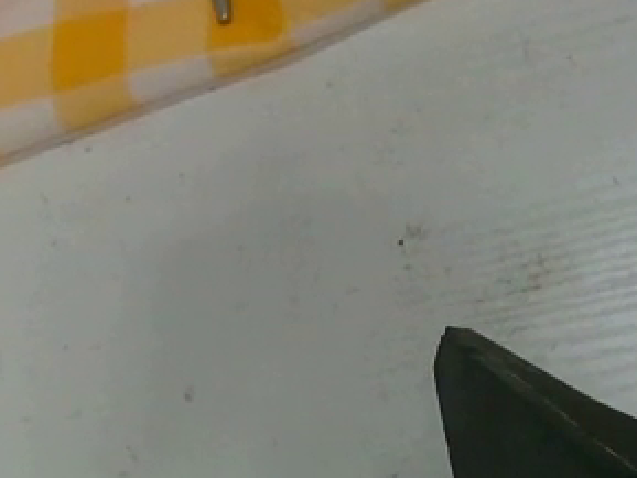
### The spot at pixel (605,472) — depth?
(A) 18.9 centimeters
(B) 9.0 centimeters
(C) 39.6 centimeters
(B)

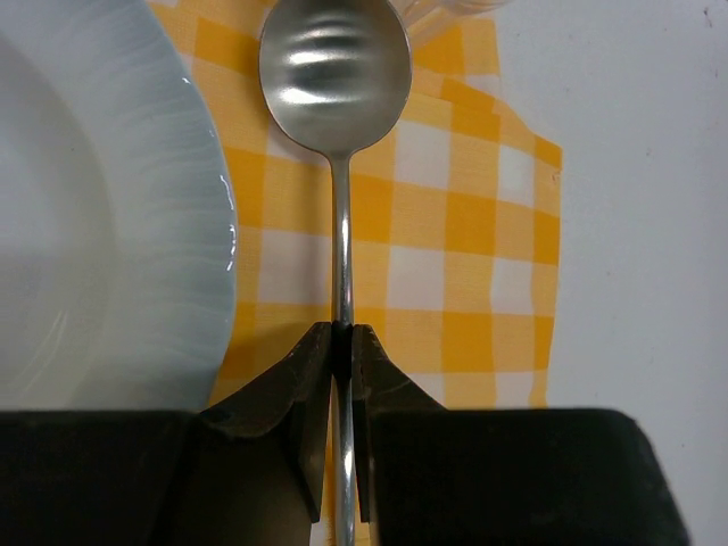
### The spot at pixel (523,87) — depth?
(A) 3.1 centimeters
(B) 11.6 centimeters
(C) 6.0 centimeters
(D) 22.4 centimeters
(D)

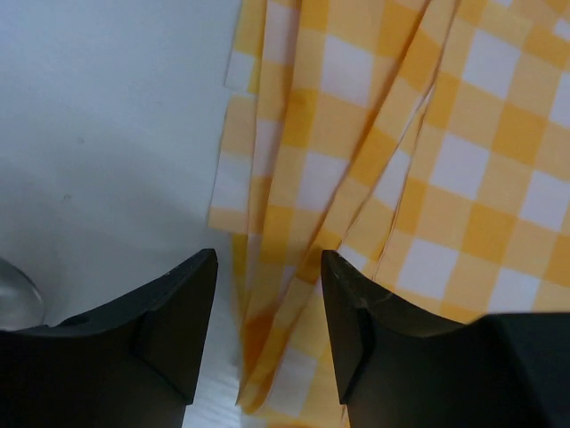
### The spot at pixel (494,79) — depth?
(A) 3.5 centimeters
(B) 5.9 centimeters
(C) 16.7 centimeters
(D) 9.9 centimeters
(C)

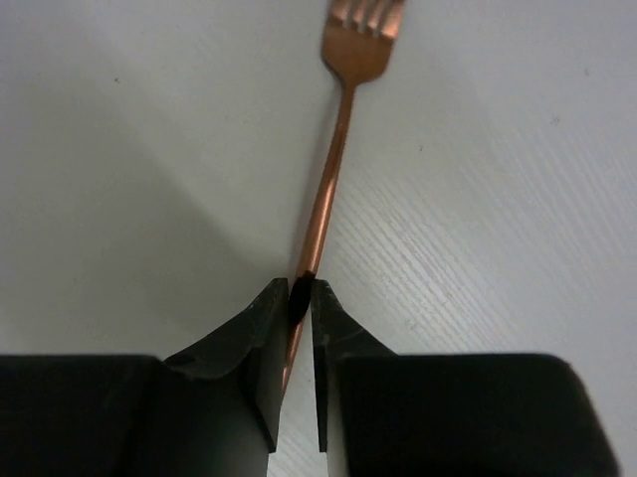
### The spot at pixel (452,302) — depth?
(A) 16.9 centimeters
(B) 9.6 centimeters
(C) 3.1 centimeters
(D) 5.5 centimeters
(A)

